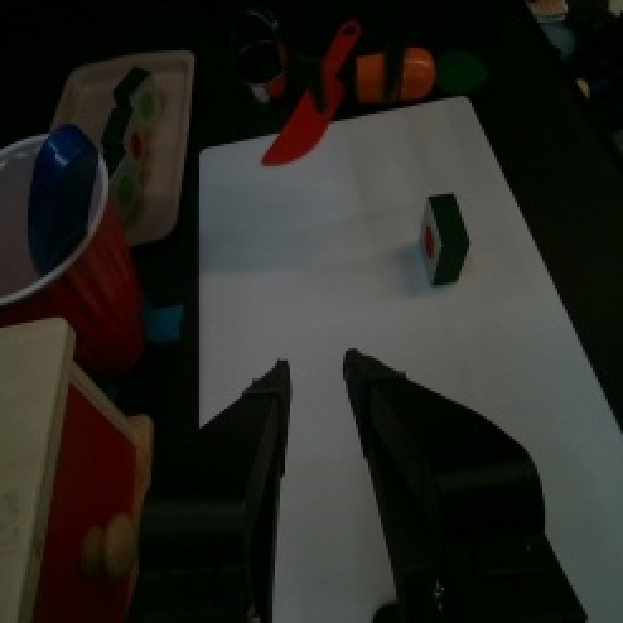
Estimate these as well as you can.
Prompt: How far into the scene is the red knife at (316, 124), counting from the camera?
Response: About 37.4 cm.

Prompt: Along the viewing direction, how far away is the orange toy food at (384, 74)?
Response: About 36.2 cm.

Prompt: How much more distant from the viewpoint is the spot at (356, 548) than the spot at (455, 576)?
Response: About 15.9 cm.

Prompt: The spot at (314, 205) — depth?
Response: About 33.4 cm.

